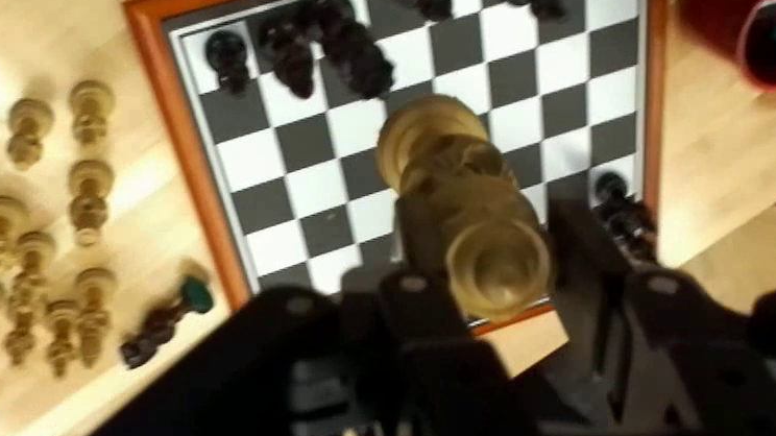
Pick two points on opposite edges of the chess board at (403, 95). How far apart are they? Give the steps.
Physical size: about 36.5 cm
Opposite edges: (179, 157), (662, 25)
Apparent size = sqrt((662 - 179)^2 + (157 - 25)^2) = 501 px
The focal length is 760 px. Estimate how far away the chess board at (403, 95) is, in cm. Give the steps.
Depth = focal length * physical size / apparent size = 760 * 36.5 / 501 = 55.4 cm
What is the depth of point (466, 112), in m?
0.24
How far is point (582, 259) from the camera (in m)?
0.15
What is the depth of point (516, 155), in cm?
58.7
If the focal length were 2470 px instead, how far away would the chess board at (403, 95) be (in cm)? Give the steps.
Depth = focal length * physical size / apparent size = 2470 * 36.5 / 501 = 180.0 cm
